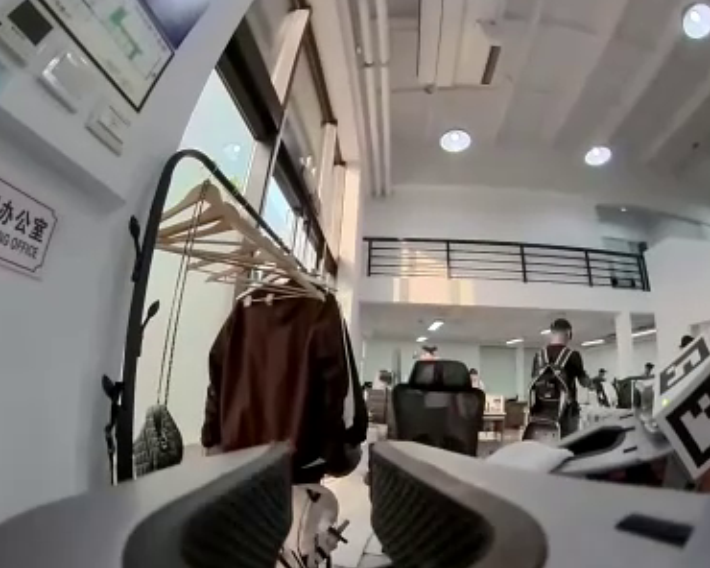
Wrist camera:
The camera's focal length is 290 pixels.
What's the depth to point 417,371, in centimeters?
164.2 centimeters
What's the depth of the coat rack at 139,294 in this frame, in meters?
0.443 meters
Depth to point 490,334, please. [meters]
6.040 meters
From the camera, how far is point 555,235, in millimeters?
5392 millimeters
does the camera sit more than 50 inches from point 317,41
Yes
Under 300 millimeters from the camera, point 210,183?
No
